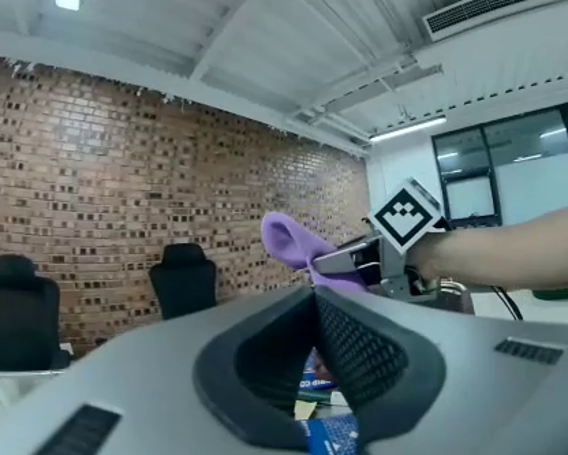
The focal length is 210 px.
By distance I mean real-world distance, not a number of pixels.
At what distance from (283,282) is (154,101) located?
265.6cm

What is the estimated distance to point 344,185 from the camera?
4.06 m

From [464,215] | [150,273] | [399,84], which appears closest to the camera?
[150,273]

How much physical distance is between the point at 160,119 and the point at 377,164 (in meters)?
4.54

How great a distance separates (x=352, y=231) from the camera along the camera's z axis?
13.812 ft

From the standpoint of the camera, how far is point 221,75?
90.65 inches

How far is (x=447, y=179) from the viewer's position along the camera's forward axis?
363.6 centimetres

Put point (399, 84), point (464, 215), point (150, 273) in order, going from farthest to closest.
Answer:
point (464, 215)
point (399, 84)
point (150, 273)

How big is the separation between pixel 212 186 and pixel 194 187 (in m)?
0.20

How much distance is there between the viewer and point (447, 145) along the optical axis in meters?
3.53

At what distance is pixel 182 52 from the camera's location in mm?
1739

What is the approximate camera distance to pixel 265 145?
273.1 cm

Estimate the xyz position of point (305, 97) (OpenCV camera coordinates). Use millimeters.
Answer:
(292, -2107, 2918)

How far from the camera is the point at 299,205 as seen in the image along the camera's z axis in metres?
3.15

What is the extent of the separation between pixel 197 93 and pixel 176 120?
1.505 ft

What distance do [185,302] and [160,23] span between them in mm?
2625

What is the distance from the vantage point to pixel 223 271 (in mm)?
2319

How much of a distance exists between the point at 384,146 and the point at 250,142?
355.7 cm

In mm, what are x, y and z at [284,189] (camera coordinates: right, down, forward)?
(3, -547, 2954)

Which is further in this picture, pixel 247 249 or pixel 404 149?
pixel 404 149

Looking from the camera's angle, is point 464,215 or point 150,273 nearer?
point 150,273

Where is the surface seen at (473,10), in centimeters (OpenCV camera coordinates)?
(176.2, -200.8, 73.8)

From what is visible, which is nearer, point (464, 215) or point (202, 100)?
point (202, 100)
